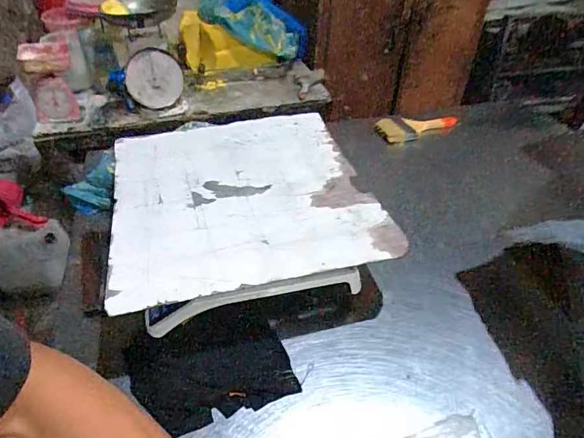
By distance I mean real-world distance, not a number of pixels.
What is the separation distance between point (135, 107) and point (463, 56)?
1.119 m

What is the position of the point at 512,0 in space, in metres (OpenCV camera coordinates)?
(0.862, -0.856, 1.709)

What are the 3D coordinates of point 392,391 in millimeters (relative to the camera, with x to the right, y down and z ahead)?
(134, 231, 575)

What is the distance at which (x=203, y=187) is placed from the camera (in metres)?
0.717

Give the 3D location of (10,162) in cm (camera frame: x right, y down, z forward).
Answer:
(-115.8, -23.3, 169.7)

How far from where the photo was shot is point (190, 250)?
60.2 cm

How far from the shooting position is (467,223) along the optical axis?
2.570 ft

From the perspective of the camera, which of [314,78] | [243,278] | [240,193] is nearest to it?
[243,278]

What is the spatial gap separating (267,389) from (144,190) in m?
0.379

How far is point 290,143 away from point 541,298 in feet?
1.584

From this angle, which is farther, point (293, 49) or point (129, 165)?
point (293, 49)

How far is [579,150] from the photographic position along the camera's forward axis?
0.677m

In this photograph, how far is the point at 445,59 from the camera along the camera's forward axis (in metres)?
1.421

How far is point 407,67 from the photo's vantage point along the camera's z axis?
1409 mm

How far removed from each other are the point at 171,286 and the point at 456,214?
53.9cm

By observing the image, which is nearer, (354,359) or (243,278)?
(243,278)

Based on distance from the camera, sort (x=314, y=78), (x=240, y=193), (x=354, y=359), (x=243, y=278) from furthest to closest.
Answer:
1. (x=314, y=78)
2. (x=240, y=193)
3. (x=354, y=359)
4. (x=243, y=278)

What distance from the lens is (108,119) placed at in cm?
133.0

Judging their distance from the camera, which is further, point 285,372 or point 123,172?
point 123,172

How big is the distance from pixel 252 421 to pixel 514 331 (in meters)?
0.390

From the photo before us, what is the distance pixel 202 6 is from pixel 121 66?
371 millimetres

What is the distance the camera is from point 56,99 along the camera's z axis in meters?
1.311

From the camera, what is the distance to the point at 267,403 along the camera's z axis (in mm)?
563
